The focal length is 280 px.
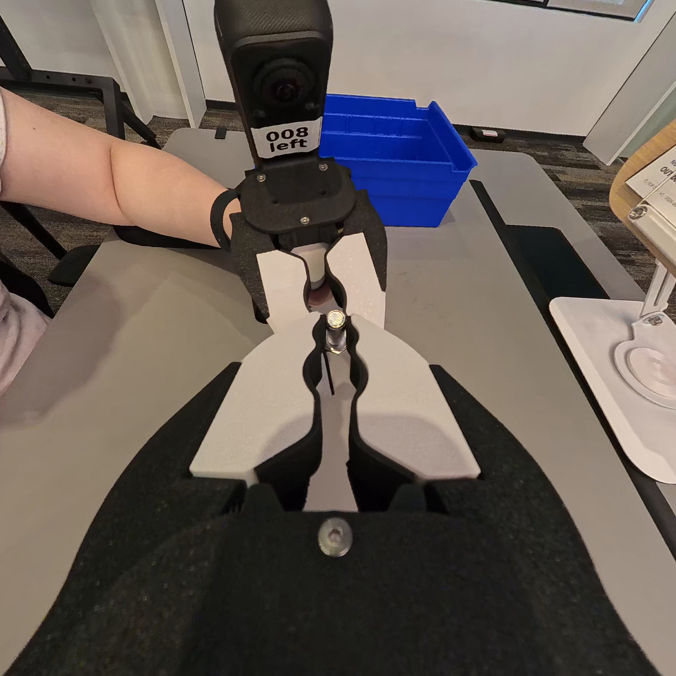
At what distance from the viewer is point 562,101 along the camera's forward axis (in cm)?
238.6

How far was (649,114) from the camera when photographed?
2133mm

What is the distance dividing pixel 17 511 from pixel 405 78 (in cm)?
304.4

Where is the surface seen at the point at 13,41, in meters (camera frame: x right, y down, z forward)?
(-1.289, -1.181, 1.127)

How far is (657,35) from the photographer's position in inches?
81.70

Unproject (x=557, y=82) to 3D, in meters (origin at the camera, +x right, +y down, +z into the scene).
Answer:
(1.755, -2.054, 2.278)

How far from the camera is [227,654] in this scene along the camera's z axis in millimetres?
37

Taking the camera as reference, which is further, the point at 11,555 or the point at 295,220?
the point at 11,555

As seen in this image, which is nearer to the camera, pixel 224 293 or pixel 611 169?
pixel 224 293

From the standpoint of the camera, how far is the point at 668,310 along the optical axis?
1484 millimetres

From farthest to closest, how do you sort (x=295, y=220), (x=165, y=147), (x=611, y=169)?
(x=611, y=169), (x=165, y=147), (x=295, y=220)

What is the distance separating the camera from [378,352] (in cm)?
10.0

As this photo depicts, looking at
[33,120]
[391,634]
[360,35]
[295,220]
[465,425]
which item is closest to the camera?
[391,634]

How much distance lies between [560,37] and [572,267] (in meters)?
2.931

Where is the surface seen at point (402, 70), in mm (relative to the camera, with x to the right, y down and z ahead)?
(492, -2054, 2175)

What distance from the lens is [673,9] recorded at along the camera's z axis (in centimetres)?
197.5

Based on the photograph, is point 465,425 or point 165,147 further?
point 165,147

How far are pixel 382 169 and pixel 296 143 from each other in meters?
0.232

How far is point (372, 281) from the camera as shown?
166 mm

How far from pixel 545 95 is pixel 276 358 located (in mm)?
3481

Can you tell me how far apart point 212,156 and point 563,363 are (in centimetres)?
63.7

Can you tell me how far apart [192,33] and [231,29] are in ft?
9.419

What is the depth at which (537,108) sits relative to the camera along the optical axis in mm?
2421
